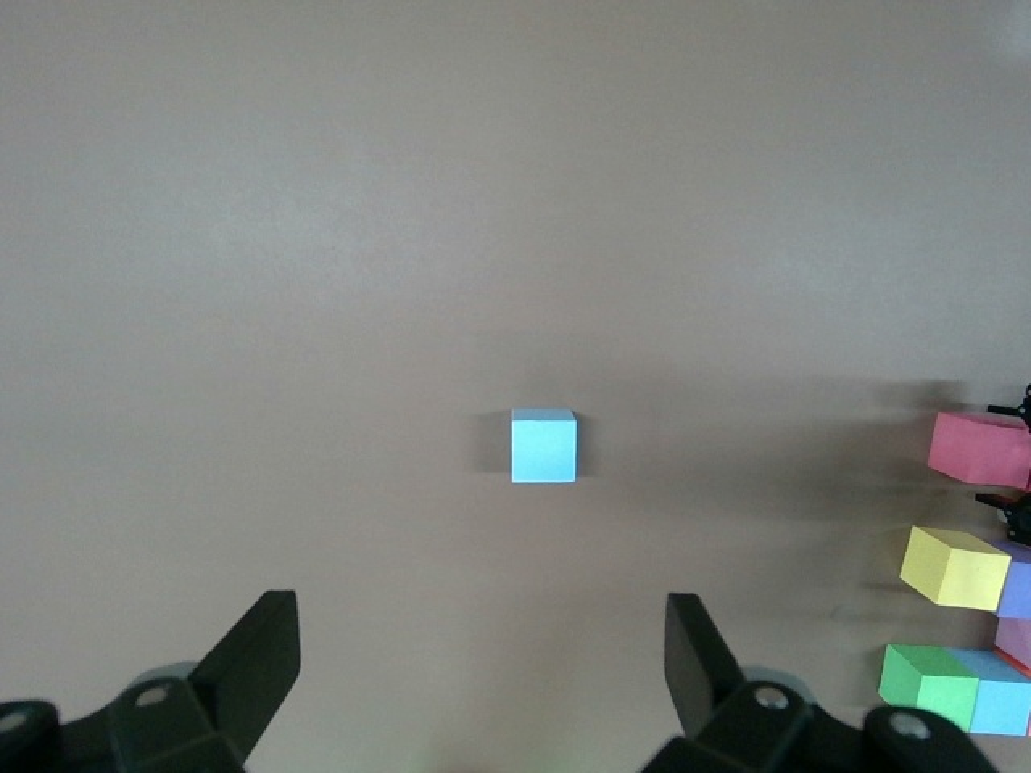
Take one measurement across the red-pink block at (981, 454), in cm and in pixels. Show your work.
Physical size ≈ 6.9 cm
Endpoints: (978, 484), (985, 415)
Size in pixels = sqrt((985 - 978)^2 + (484 - 415)^2) = 69 px
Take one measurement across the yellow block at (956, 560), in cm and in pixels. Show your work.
Physical size ≈ 7.6 cm
Endpoints: (946, 604), (963, 534)
Size in pixels = sqrt((963 - 946)^2 + (604 - 534)^2) = 72 px
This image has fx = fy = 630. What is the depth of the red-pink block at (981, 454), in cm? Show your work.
Depth = focal length * physical size / size in pixels = 630 * 6.9 / 69 = 63.0 cm
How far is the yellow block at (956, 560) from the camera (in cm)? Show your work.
Depth = focal length * physical size / size in pixels = 630 * 7.6 / 72 = 66.5 cm
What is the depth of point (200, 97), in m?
0.582
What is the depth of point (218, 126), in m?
0.587
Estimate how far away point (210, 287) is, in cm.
61.0
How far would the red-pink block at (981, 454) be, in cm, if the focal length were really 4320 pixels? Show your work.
Depth = focal length * physical size / size in pixels = 4320 * 6.9 / 69 = 432.0 cm
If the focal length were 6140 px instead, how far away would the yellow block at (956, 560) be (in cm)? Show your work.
Depth = focal length * physical size / size in pixels = 6140 * 7.6 / 72 = 648.1 cm
